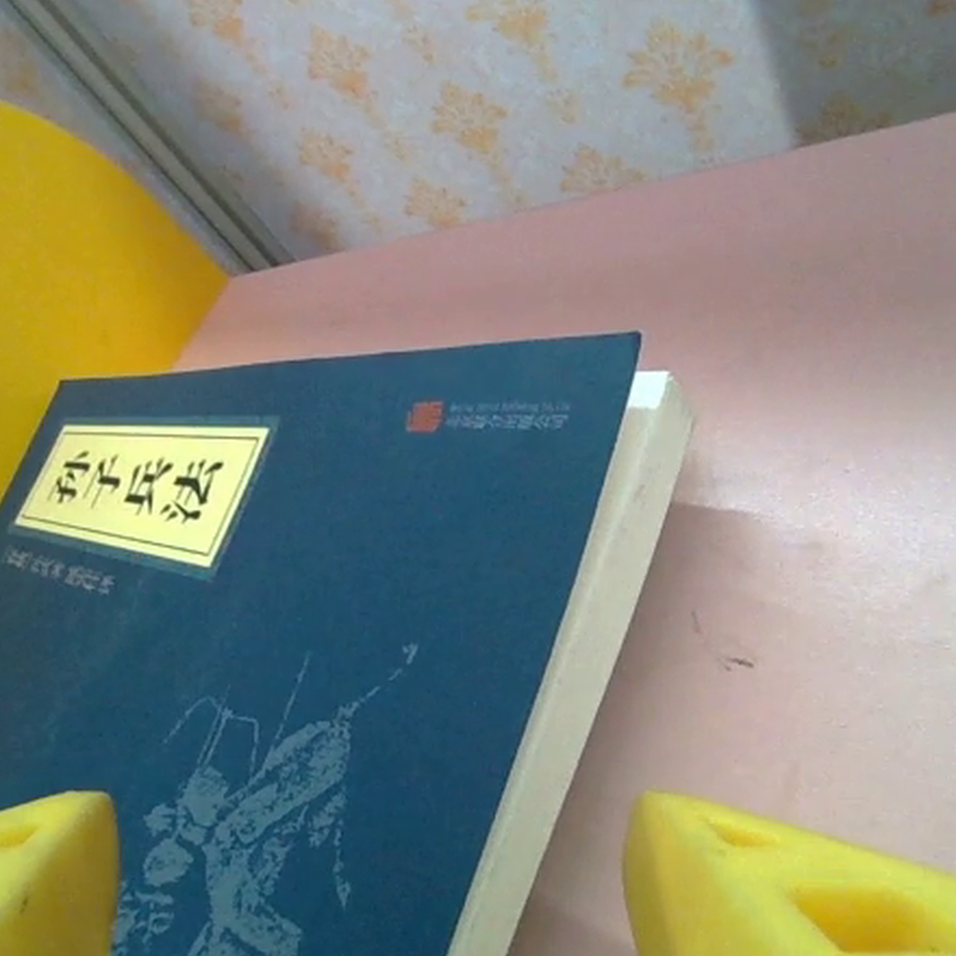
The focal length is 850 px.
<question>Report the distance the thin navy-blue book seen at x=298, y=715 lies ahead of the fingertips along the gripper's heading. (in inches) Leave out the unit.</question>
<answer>1.3</answer>
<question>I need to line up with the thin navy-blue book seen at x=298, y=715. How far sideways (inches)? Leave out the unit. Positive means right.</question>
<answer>-0.4</answer>
